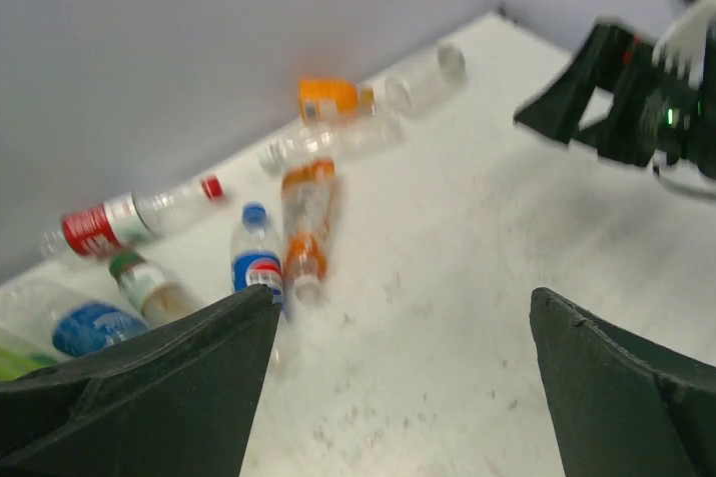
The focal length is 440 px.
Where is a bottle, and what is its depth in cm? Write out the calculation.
Position in the image: (47, 312)
Edges: (59, 351), (82, 295)
Apparent span = √((82 − 59)² + (351 − 295)²) = 61 px
Physical span ≈ 6.9 cm
Distance from the camera = focal length × physical span / apparent span = 440 × 6.9 / 61 = 49.8 cm
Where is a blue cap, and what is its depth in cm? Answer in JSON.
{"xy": [253, 217], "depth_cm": 56.9}
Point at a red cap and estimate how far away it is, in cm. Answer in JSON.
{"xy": [212, 189], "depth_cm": 59.4}
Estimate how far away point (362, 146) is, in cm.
66.2
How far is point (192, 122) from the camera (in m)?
0.610
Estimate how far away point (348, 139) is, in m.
0.661
